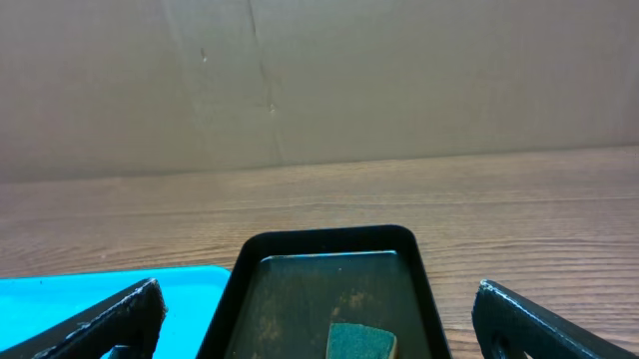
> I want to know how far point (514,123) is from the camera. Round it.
about 56 centimetres
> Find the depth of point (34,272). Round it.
about 43 centimetres
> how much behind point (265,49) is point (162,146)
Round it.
about 12 centimetres
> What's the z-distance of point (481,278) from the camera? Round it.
about 33 centimetres
